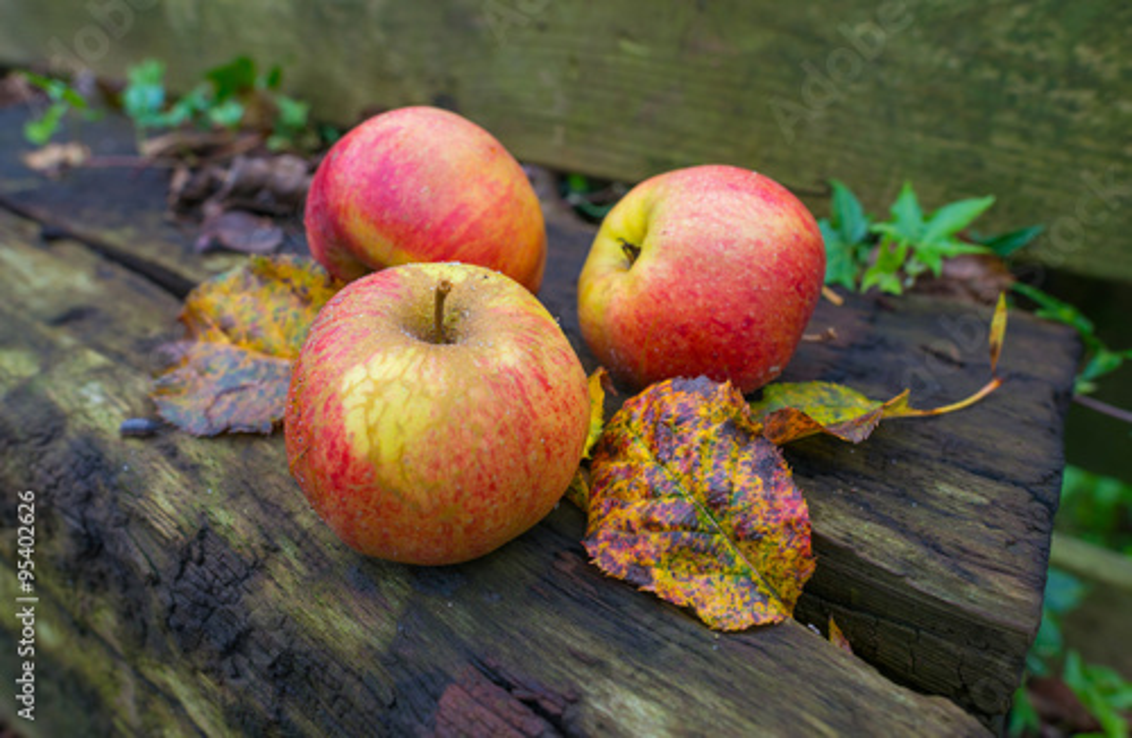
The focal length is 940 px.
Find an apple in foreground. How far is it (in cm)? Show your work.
Pixel: (435, 413)
Opposite edges: (329, 524), (539, 304)
Apparent size = √((539 - 329)² + (524 - 304)²) = 304 px
Actual size ≈ 7.1 cm
Distance from the camera = focal length · actual size / apparent size = 940 · 7.1 / 304 = 22.0 cm
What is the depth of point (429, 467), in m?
0.212
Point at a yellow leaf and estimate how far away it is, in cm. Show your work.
Pixel: (698, 505)
Opposite edges: (628, 401), (779, 621)
Apparent size = √((779 - 628)² + (621 - 401)²) = 267 px
Actual size ≈ 6.7 cm
Distance from the camera = focal length · actual size / apparent size = 940 · 6.7 / 267 = 23.6 cm
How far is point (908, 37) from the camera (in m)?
0.378
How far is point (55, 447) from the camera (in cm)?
28.8
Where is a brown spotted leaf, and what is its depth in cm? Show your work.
Pixel: (854, 406)
Opposite edges: (764, 426), (997, 365)
Apparent size = √((997 - 764)² + (426 - 365)²) = 241 px
Actual size ≈ 6.9 cm
Distance from the camera = focal length · actual size / apparent size = 940 · 6.9 / 241 = 26.9 cm
